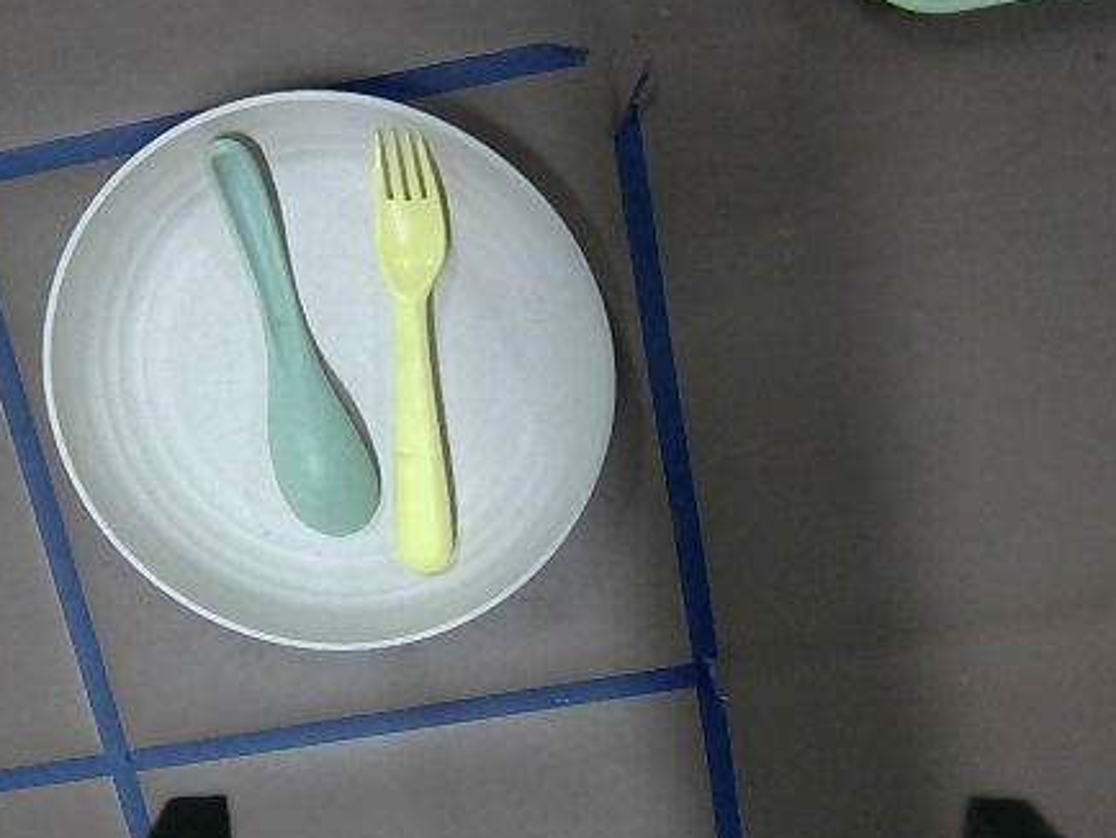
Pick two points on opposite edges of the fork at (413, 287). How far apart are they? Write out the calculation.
True size ≈ 15.9 cm
Edge pixels: (407, 131), (425, 572)
Size in pixels = √((425 − 407)² + (572 − 131)²) = 441 px
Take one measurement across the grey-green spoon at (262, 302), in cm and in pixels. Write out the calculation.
True size ≈ 14.7 cm
Edge pixels: (206, 153), (349, 533)
Size in pixels = √((349 − 206)² + (533 − 153)²) = 406 px
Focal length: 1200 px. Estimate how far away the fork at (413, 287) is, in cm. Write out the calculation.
Depth = focal length × true size ÷ size in pixels = 1200 × 15.9 ÷ 441 = 43.3 cm
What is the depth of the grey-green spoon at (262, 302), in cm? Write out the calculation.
Depth = focal length × true size ÷ size in pixels = 1200 × 14.7 ÷ 406 = 43.4 cm
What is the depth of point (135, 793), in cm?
49.3
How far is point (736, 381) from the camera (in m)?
0.442
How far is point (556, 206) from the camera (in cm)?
42.8
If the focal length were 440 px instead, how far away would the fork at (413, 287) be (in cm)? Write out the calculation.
Depth = focal length × true size ÷ size in pixels = 440 × 15.9 ÷ 441 = 15.9 cm
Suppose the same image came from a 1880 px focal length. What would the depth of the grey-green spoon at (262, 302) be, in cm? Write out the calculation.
Depth = focal length × true size ÷ size in pixels = 1880 × 14.7 ÷ 406 = 68.1 cm
